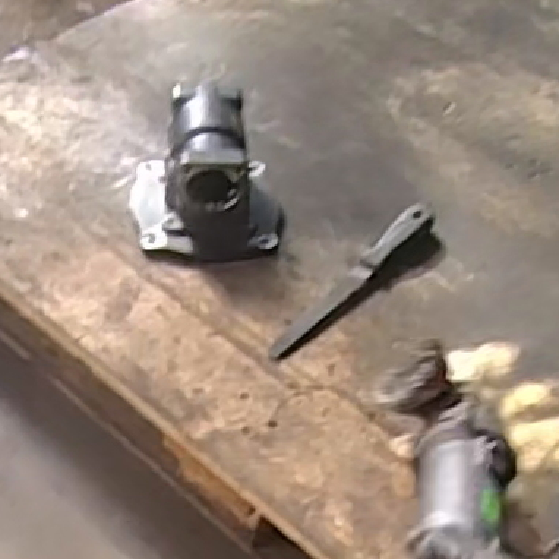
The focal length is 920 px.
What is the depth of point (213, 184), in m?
0.881
